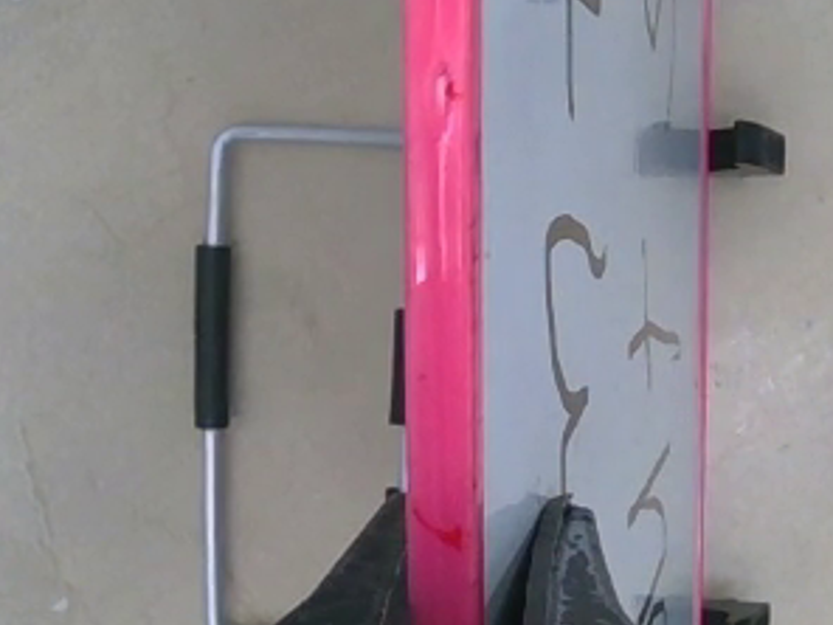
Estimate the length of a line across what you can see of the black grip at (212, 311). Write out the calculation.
Physical span ~ 5.3 cm
Opposite edges: (212, 246), (212, 429)
Span in pixels = 429 - 246 = 183 px
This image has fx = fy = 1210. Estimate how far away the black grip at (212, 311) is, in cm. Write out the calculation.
Distance from the camera = focal length * physical span / span in pixels = 1210 * 5.3 / 183 = 35.0 cm
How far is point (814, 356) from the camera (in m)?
0.408
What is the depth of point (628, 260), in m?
0.207
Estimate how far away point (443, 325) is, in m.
0.106
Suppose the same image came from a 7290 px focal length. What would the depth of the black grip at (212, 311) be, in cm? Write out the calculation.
Distance from the camera = focal length * physical span / span in pixels = 7290 * 5.3 / 183 = 211.1 cm
